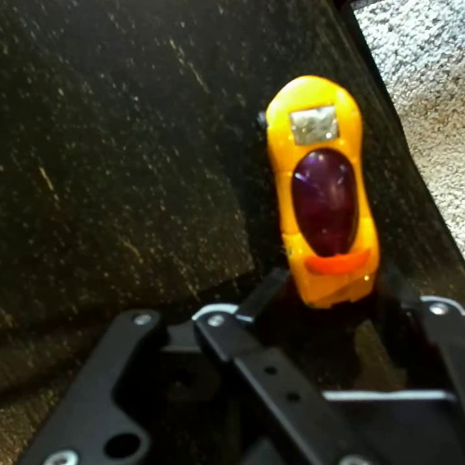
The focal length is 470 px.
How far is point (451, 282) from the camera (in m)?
0.18
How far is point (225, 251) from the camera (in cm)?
16.7
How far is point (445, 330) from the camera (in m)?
0.12
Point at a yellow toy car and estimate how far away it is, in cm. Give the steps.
Position in the image: (323, 194)
Opposite edges: (306, 76), (337, 302)
Apparent size = √((337 - 306)² + (302 - 76)²) = 228 px
Actual size ≈ 7.1 cm
Distance = focal length × actual size / apparent size = 470 × 7.1 / 228 = 14.6 cm
